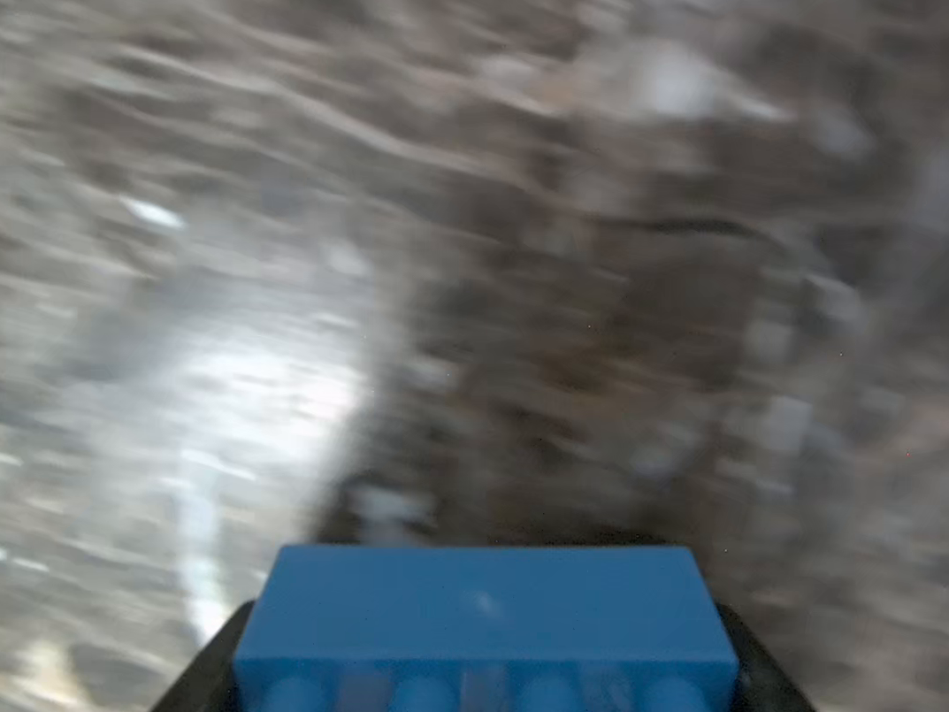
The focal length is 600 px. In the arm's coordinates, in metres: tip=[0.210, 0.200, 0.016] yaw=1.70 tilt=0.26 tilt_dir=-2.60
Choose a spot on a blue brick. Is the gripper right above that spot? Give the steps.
Blue brick: pixel (479, 600)
Going straight down, the gripper lands at: (481, 626)
Offset right in the image ≈ 0.001 m
Offset up in the image ≈ 0.014 m
Image right, in the arm's axes = (cos(yaw), sin(yaw)) = (cos(1.70), sin(1.70)) = (-0.129, 0.992)
Image up, in the arm's axes = (-sin(yaw), cos(yaw)) = (-0.992, -0.129)
Move = offset right · image right + offset up · image up = 0.001 · (-0.129, 0.992) + 0.014 · (-0.992, -0.129) = (-0.014, -0.001) m
New position = tip + move = (0.210, 0.200) + (-0.014, -0.001) = (0.196, 0.199) m
Length of the move = √((-0.014)² + (-0.001)²) = 0.014 m
Lined up (within 0.02 m)? 0.014 < 0.02, so yes
